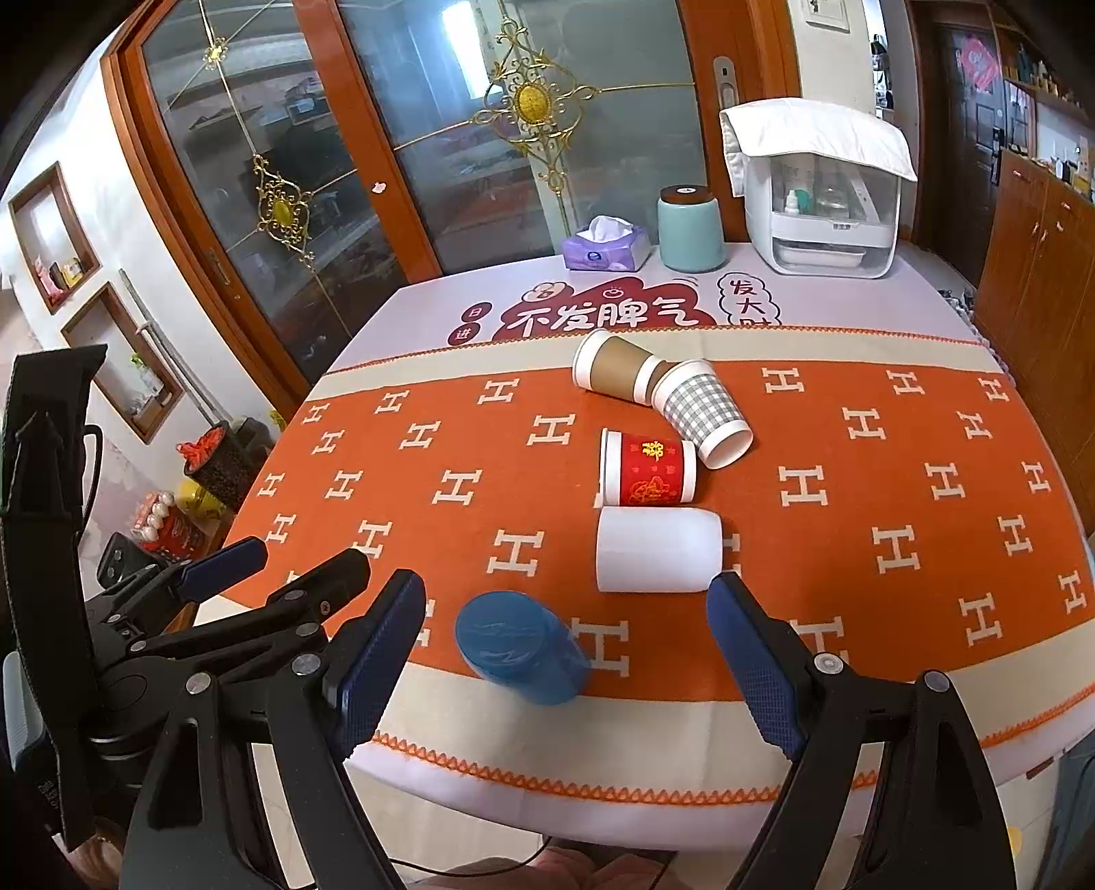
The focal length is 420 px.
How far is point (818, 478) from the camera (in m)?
0.350
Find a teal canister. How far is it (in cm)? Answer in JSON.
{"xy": [690, 224], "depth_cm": 56.2}
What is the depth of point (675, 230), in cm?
58.3
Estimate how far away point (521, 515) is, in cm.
40.4
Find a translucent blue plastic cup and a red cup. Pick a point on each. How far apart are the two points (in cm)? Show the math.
Translucent blue plastic cup: at (511, 641), depth ≈ 22.6 cm
Red cup: at (644, 471), depth ≈ 33.5 cm
Difference across the image ≈ 13.5 cm
Depth difference = 33.5 − 22.6 = 10.9 cm
Total distance = √(difference across the image² + depth difference²) = √(13.5² + 10.9²) = 17.4 cm
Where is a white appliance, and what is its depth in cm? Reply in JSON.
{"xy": [819, 171], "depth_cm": 43.4}
